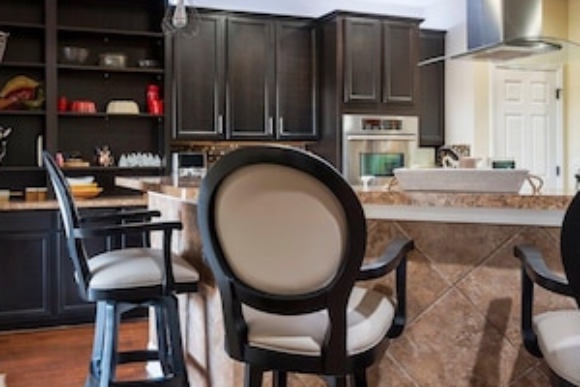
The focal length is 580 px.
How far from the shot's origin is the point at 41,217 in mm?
3951

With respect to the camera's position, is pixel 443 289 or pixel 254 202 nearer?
pixel 254 202

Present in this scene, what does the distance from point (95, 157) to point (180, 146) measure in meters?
0.75

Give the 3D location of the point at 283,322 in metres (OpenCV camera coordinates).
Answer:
(-0.03, 0.34, 1.56)

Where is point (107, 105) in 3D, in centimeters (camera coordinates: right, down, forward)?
(-155, -75, 469)

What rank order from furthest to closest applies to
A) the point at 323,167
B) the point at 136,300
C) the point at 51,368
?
the point at 51,368 → the point at 136,300 → the point at 323,167

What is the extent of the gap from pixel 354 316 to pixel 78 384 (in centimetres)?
209

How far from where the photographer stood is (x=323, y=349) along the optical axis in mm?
1475

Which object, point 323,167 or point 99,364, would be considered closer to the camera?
point 323,167

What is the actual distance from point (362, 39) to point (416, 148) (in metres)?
1.16

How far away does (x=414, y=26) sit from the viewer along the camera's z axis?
18.4 feet

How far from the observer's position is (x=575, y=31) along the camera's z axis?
19.5ft

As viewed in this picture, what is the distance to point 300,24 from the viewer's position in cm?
538

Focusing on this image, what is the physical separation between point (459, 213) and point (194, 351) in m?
1.39

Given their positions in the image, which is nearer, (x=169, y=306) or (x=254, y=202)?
(x=254, y=202)

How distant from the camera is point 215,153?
207 inches

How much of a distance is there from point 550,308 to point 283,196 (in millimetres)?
858

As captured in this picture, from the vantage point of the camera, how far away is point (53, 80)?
4.28 meters

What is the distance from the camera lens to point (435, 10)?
6097 mm

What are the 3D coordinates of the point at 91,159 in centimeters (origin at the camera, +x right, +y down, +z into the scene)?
(-170, -29, 476)

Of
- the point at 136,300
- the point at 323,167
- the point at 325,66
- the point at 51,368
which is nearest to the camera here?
the point at 323,167

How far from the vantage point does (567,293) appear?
1278 millimetres

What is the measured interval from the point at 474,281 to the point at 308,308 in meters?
0.61
